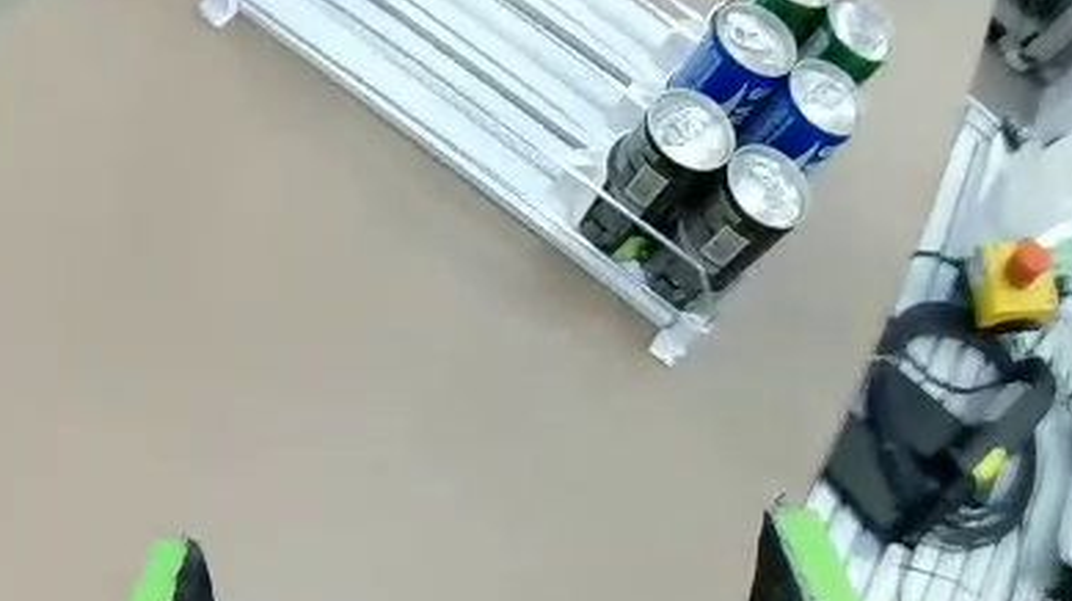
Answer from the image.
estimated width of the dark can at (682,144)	0.047m
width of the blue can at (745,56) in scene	0.049m
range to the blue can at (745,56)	0.533m
